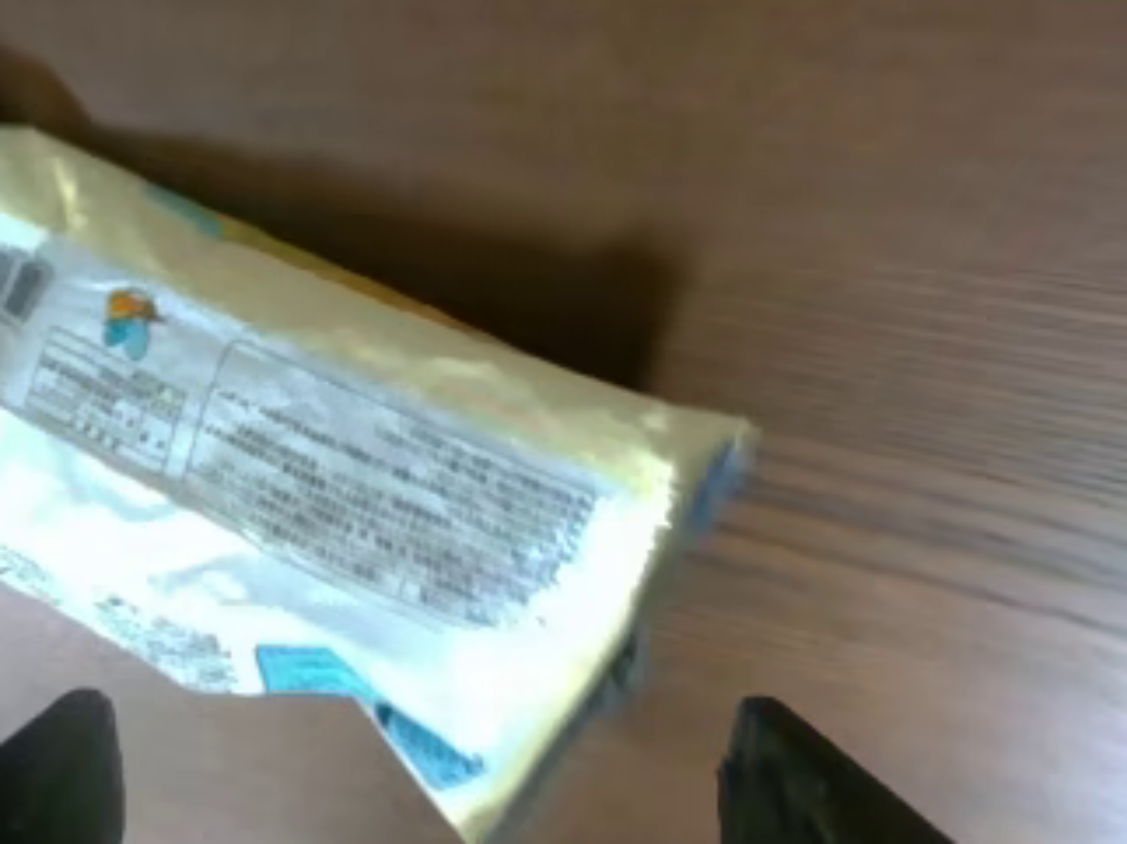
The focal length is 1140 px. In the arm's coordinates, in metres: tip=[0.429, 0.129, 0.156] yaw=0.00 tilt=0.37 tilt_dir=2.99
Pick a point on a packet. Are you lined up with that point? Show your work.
Packet: pixel (288, 499)
Going straight down, the gripper lands at: (699, 237)
Offset right in the image ≈ -0.071 m
Offset up in the image ≈ -0.051 m
Image right, in the arm's axes = (cos(yaw), sin(yaw)) = (cos(0.00), sin(0.00)) = (1.000, 0.000)
Image up, in the arm's axes = (-sin(yaw), cos(yaw)) = (0.000, 1.000)
Move = offset right · image right + offset up · image up = -0.071 · (1.000, 0.000) + (-0.051) · (0.000, 1.000) = (-0.071, -0.051) m
Goal = tip + move = (0.429, 0.129) + (-0.071, -0.051) = (0.358, 0.078) m
Distance to move = √((-0.071)² + (-0.051)²) = 0.087 m
Lined up (within 0.02 m)? 0.087 ≥ 0.02, so no
